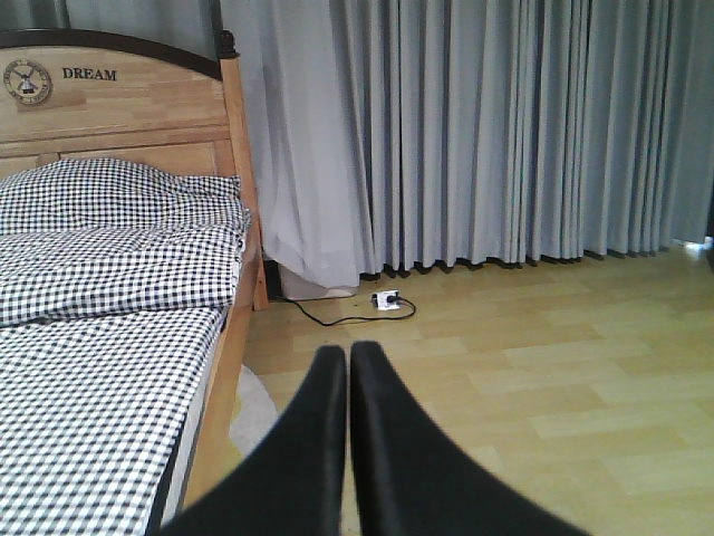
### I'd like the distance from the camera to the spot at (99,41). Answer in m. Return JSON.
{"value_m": 1.994}

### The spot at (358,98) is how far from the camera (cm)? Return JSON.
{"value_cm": 232.0}

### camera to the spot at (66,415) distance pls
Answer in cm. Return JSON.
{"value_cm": 93.1}

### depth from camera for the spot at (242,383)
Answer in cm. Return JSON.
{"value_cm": 182.5}

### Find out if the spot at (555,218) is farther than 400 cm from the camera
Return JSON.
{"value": false}

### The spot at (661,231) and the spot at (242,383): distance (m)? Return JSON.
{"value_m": 2.083}

